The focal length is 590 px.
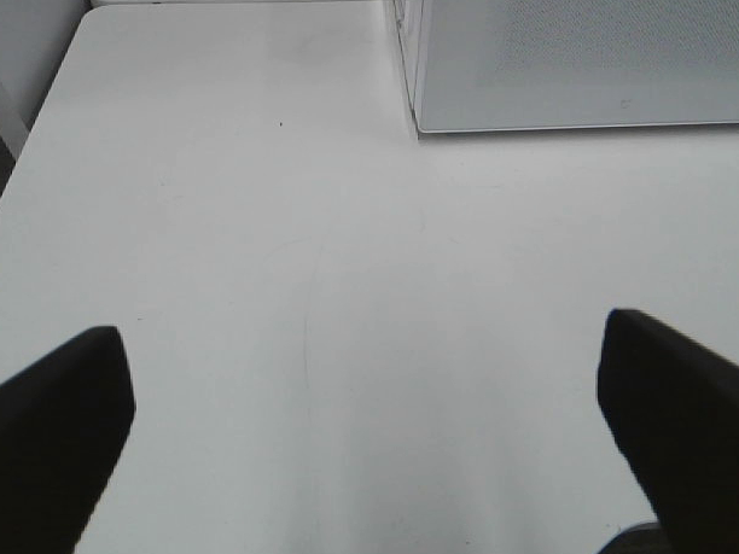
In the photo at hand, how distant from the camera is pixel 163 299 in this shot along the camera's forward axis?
1.404 ft

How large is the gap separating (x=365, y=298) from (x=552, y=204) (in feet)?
0.592

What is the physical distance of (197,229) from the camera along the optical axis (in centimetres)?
46.8

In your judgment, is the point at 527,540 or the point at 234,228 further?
the point at 234,228

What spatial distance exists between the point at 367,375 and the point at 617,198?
0.862 feet

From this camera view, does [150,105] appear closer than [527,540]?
No

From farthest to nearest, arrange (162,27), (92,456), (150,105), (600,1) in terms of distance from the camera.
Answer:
(162,27) > (150,105) > (600,1) > (92,456)

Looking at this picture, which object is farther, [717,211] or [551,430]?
[717,211]

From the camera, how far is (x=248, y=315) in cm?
42.1

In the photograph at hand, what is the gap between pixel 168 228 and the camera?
468mm

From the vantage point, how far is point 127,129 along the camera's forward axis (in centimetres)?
54.0

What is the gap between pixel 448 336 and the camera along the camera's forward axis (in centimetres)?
41.3

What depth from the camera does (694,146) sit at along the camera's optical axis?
53.3 cm

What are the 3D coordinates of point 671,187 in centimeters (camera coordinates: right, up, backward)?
(25.3, 7.5, -50.1)

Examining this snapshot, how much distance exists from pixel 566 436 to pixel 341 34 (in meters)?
0.477

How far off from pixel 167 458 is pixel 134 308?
0.115 metres

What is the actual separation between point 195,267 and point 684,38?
417 mm

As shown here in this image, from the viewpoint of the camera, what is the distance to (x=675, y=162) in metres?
0.520

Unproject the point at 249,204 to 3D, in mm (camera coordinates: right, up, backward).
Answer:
(-98, 59, -486)

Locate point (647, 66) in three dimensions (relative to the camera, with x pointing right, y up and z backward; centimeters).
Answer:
(22.6, 17.1, -48.2)

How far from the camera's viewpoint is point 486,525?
341 millimetres

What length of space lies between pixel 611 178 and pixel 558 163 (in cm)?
4.5

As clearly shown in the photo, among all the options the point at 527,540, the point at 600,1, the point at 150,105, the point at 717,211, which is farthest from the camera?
the point at 150,105
